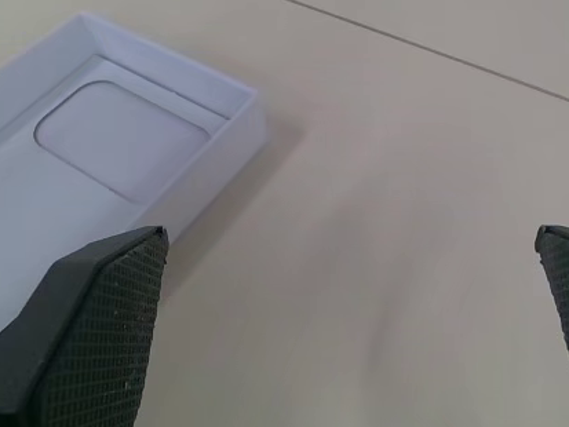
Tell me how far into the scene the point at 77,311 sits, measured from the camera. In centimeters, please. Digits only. 7
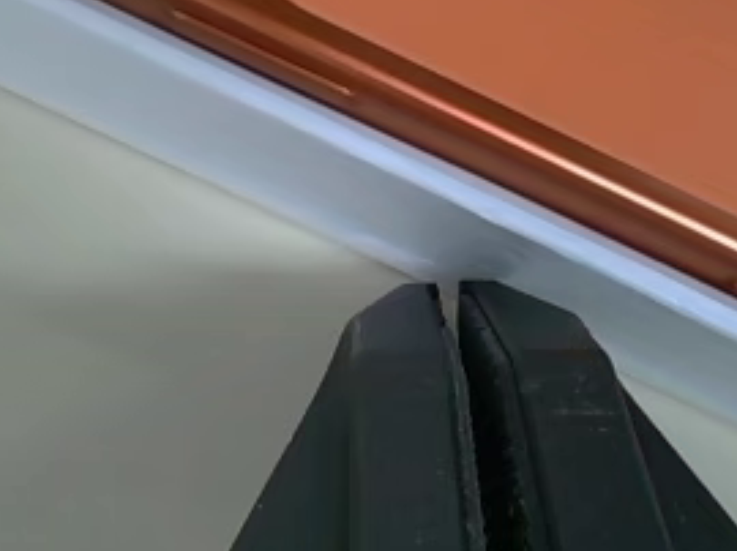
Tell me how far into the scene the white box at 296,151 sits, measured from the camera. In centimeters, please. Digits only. 9
